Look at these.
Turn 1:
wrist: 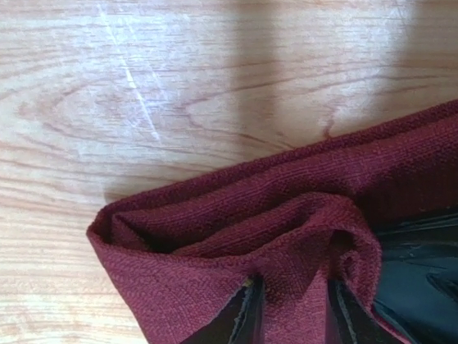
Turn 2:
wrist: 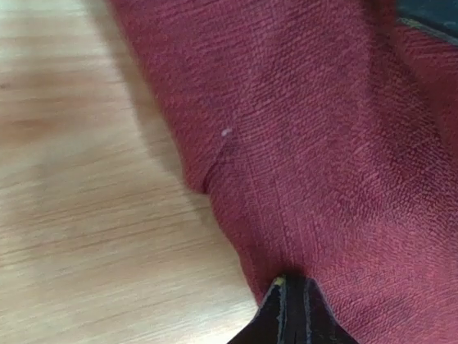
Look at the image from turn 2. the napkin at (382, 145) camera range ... 14.1 centimetres.
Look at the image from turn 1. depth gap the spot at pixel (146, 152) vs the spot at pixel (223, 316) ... 4.7 centimetres.
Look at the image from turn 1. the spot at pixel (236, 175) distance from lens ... 15.7 centimetres.
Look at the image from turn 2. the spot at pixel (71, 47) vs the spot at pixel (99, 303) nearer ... The spot at pixel (71, 47).
